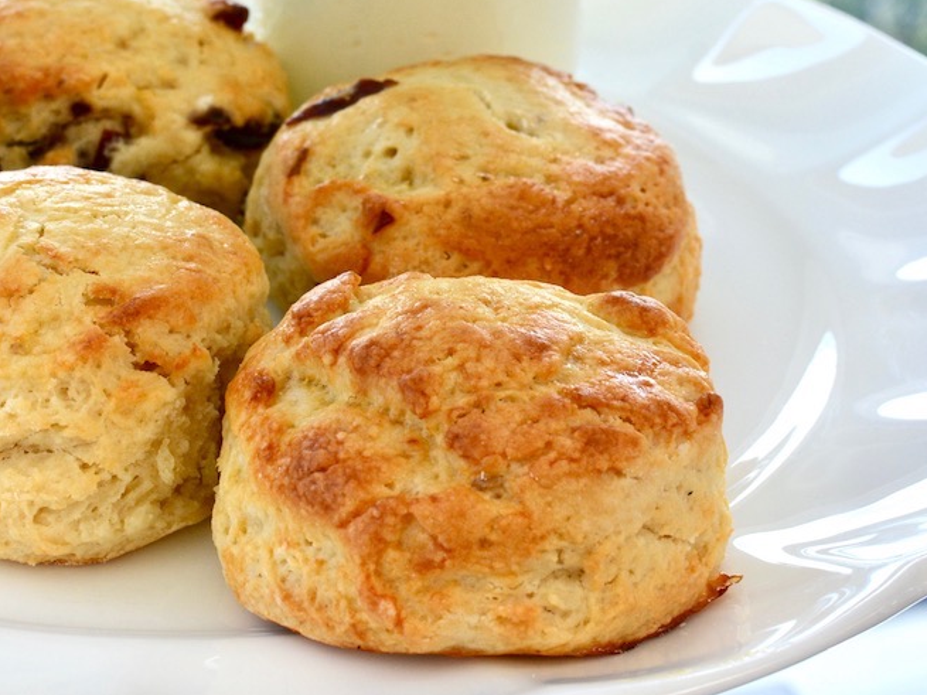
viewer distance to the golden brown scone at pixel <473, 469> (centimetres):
36.7
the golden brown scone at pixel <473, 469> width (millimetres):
66
